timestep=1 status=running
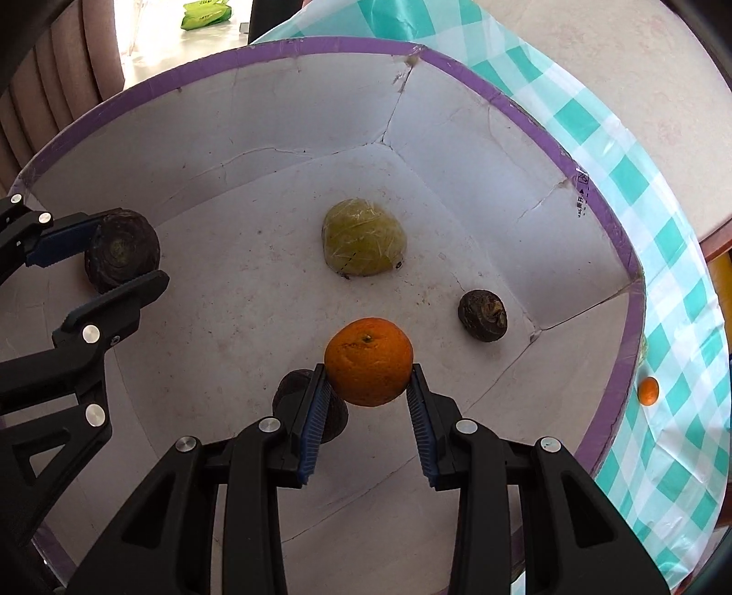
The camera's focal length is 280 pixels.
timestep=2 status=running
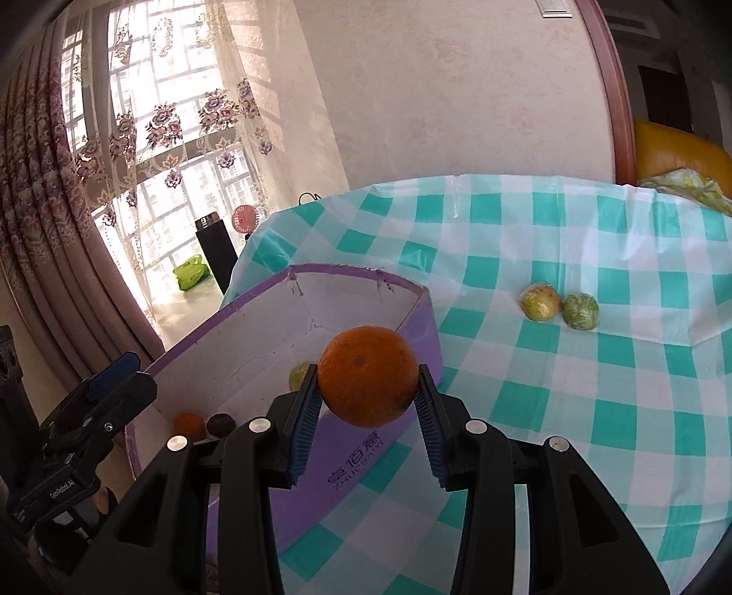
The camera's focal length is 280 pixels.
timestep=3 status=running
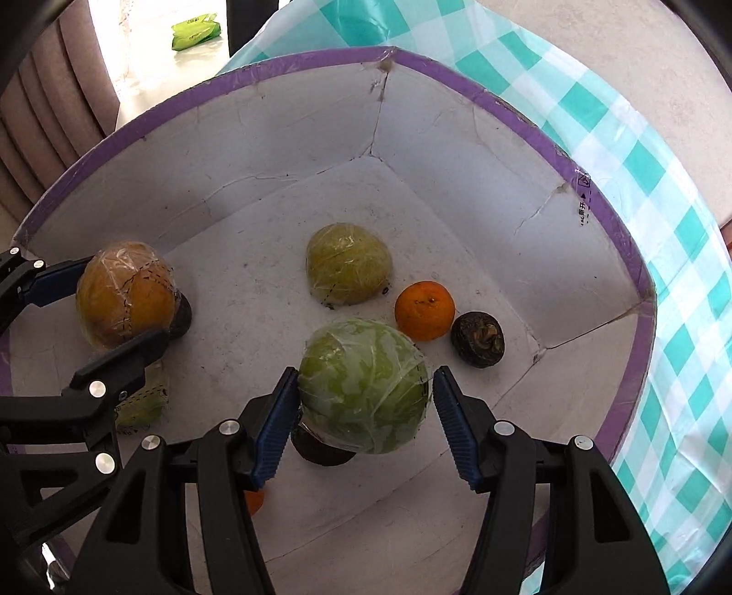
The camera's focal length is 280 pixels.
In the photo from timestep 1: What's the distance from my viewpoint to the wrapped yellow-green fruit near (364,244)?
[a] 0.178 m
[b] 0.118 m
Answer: [a] 0.178 m
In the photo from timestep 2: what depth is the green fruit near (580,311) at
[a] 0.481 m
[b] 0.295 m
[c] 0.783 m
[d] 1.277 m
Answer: [b] 0.295 m
